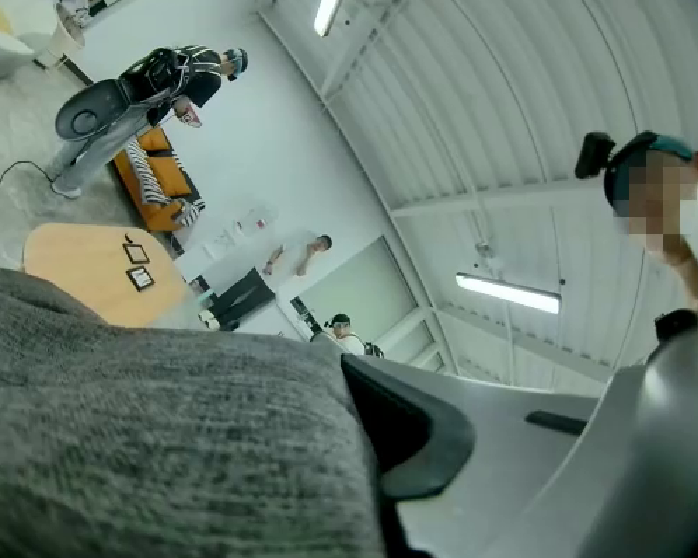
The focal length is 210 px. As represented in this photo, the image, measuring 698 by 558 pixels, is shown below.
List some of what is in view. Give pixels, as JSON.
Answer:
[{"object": "table", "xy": [81, 262]}]

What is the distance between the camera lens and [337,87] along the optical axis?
1.947 metres

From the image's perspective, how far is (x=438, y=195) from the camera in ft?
6.790

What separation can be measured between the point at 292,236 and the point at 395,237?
148.6cm

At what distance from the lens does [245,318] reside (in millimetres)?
2145

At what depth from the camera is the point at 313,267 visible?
261.3cm

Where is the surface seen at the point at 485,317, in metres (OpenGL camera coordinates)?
(1.877, -0.554, -2.680)

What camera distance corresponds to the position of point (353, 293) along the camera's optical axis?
3098 mm

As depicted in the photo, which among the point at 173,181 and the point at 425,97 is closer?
the point at 425,97

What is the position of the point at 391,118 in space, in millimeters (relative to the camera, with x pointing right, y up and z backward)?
(472, 1630, -1807)

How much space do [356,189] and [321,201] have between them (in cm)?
51.3

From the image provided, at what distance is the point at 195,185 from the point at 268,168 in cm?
87.5

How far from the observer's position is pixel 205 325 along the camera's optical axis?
1.780 metres

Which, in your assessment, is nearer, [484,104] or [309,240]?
[484,104]

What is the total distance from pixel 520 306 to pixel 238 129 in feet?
12.319

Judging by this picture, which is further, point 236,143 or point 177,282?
point 236,143

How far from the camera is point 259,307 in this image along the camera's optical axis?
222.0cm

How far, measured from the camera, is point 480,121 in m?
1.192
